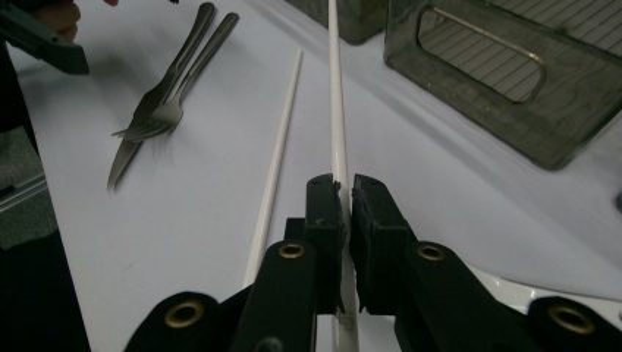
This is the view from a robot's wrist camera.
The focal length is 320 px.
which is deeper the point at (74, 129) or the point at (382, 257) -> point at (74, 129)
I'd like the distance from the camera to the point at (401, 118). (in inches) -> 9.0
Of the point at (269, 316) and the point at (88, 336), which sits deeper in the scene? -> point at (88, 336)
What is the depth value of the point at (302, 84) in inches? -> 10.3
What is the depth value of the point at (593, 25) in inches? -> 10.1
